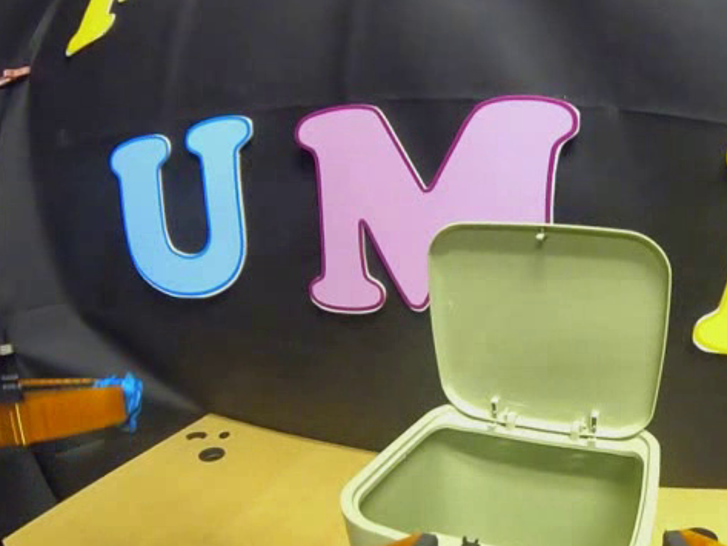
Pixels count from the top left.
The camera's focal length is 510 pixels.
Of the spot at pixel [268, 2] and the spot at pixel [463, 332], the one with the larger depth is the spot at pixel [268, 2].
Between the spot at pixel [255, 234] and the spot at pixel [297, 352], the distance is 0.215 meters.
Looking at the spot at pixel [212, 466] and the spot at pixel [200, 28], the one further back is the spot at pixel [212, 466].
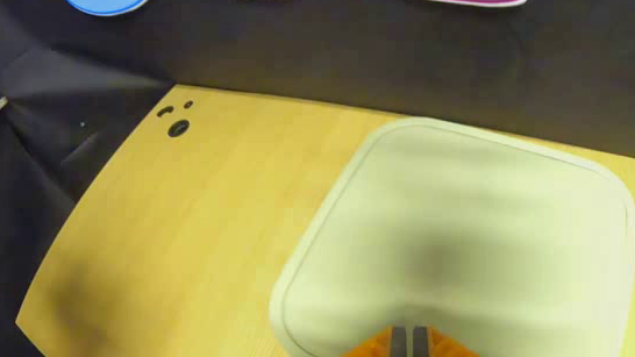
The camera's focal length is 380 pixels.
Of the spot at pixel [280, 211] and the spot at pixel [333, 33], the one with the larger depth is the spot at pixel [280, 211].
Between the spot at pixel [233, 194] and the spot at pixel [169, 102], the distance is 0.429 meters.
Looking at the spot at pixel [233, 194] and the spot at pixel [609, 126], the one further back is the spot at pixel [233, 194].
